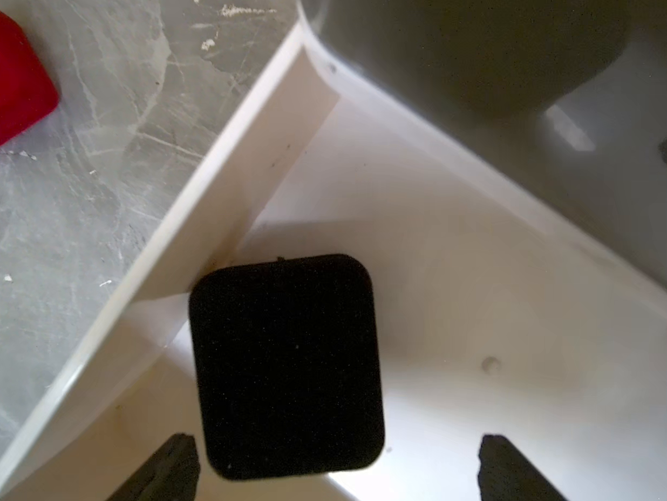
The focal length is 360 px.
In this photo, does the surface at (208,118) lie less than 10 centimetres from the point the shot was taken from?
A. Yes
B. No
B. No
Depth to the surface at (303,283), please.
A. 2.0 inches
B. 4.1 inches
B. 4.1 inches
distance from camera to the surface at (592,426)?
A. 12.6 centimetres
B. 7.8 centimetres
A. 12.6 centimetres
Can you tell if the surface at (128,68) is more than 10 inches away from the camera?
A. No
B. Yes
A. No
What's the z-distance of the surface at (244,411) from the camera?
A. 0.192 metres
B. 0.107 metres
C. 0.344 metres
B. 0.107 metres
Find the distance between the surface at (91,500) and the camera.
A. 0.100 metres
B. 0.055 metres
A. 0.100 metres
